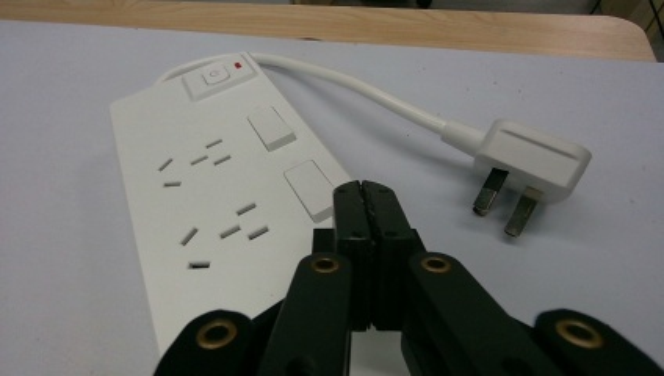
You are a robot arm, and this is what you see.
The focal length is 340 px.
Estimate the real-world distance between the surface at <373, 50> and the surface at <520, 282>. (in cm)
17.3 centimeters

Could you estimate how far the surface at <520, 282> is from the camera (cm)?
12.8 centimeters

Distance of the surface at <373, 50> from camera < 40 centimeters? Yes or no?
yes

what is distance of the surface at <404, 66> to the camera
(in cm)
21.9 centimeters

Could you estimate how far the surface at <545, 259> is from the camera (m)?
0.132 meters

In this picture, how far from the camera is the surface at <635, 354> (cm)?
5.1 centimeters

